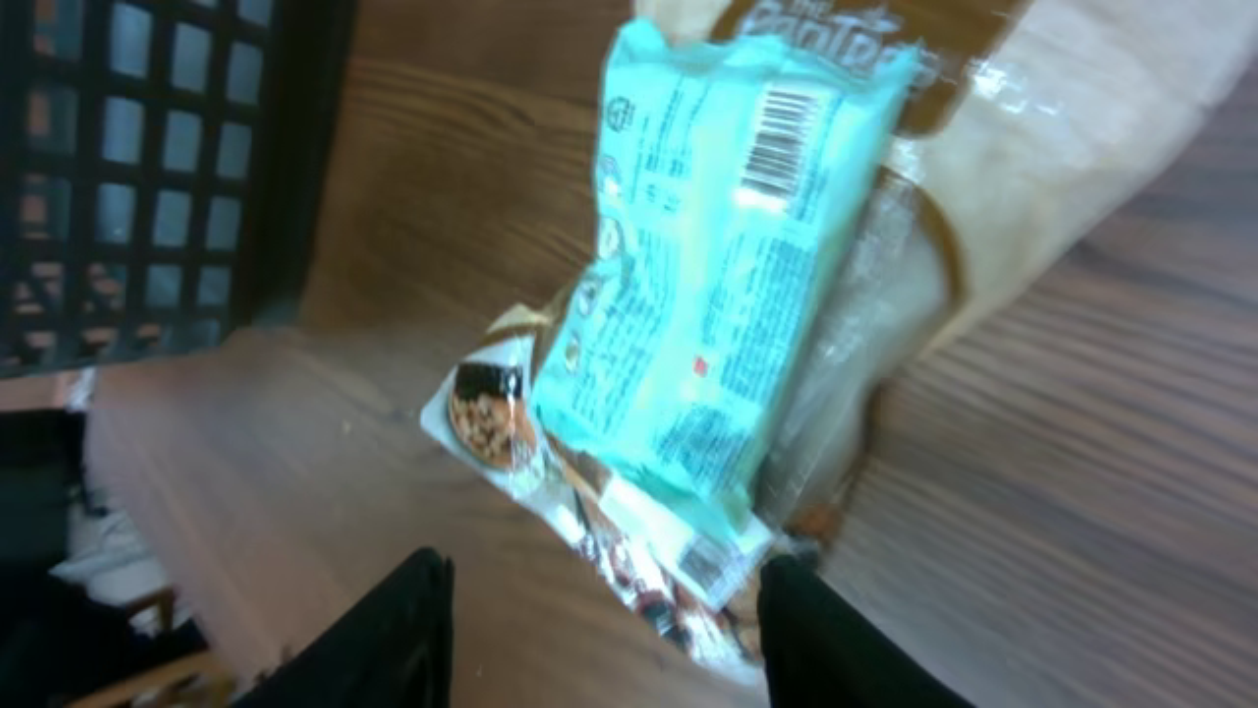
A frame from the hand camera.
Jaw opening for the barcode located at <789, 107>? I need it in inches. Tell me briefly.
Around 0.5 inches across.
